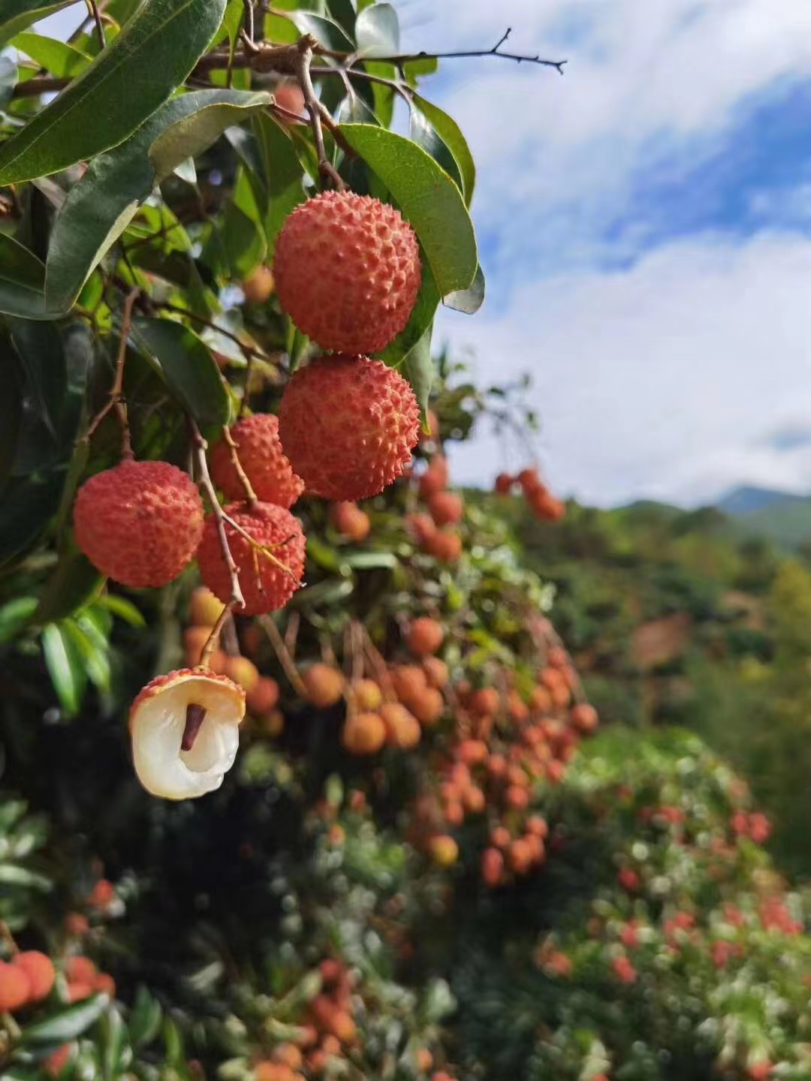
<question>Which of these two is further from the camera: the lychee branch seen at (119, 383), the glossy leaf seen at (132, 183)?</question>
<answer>the lychee branch</answer>
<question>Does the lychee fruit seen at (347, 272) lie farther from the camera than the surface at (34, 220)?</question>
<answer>no</answer>
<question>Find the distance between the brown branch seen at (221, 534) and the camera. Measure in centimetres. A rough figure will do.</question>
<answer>32 cm</answer>
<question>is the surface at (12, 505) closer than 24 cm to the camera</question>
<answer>no</answer>
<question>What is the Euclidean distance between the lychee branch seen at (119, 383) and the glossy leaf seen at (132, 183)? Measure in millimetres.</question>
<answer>63 mm</answer>
